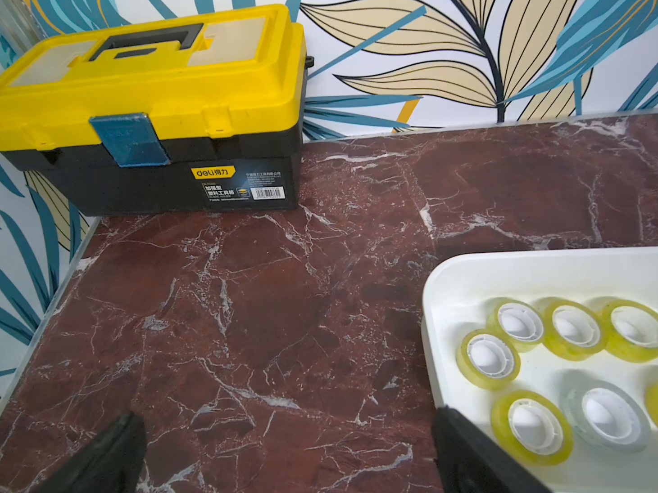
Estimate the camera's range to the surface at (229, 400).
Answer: 27.8 centimeters.
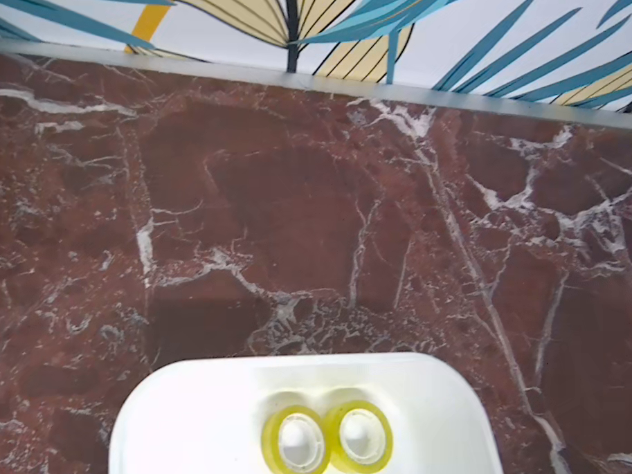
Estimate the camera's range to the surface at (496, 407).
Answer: 43.0 centimeters.
